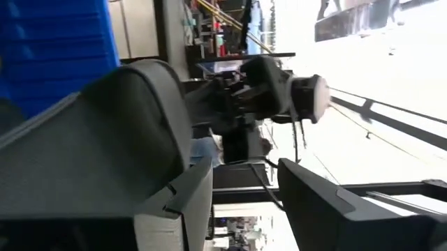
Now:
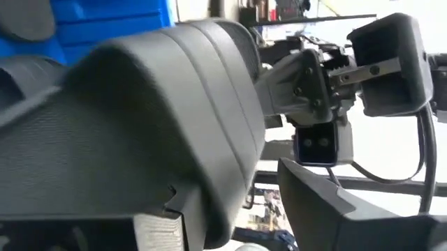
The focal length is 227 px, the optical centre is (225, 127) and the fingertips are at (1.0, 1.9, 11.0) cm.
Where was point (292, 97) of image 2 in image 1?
[209, 112]
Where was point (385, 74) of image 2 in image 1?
[263, 93]
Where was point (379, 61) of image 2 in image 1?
[258, 84]
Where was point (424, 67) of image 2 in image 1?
[280, 87]
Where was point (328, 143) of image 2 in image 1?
[242, 145]
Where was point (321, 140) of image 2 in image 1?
[238, 143]
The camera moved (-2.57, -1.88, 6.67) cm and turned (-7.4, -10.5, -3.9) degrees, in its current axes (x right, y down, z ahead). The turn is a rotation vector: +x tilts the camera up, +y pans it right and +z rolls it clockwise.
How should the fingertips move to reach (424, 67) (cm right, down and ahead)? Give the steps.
In image 1: (280, 87)
Lens distortion: small
Without the rotation = (280, 87) rotated by (7.4, 10.5, 3.9) degrees = (333, 58)
Shift in x = 333 - 424 = -91 px
Pixels from centre = 333 - 225 = 108 px
Depth = (focal length × move right - pixels from centre × move ahead) / shift = (227 × (-2.57) - 108 × 6.67) / (-91) = (-583.39 - 720.36) / (-91) = -1303.75 / (-91) = 14.3 cm
Right of the camera ≈ 12.7 cm
Down from the camera ≈ -3.9 cm
Offset = (right, down, depth) - fingertips = (12.7, -3.9, 14.3) - (1.0, 1.9, 11.0) = (11.7, -5.8, 3.3) cm
Between the fingers? no
